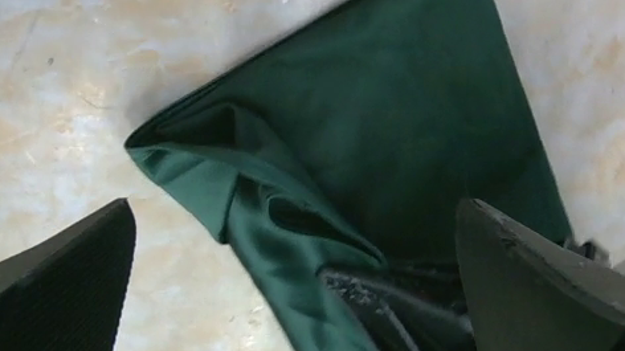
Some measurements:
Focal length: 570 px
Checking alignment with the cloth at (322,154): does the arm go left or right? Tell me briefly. Right, as far as I can tell.
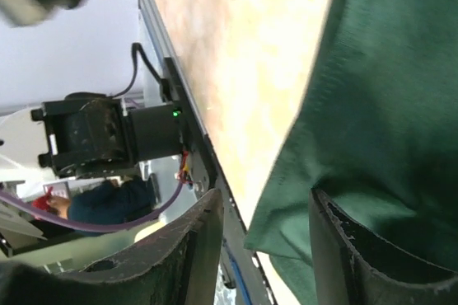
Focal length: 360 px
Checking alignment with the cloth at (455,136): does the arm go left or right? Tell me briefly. Right, as far as I can tell.
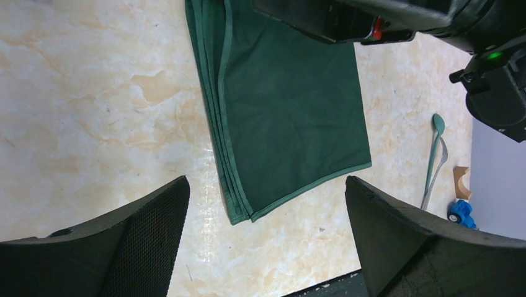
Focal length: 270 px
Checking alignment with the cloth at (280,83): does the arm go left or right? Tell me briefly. Right, as far as I can tell.
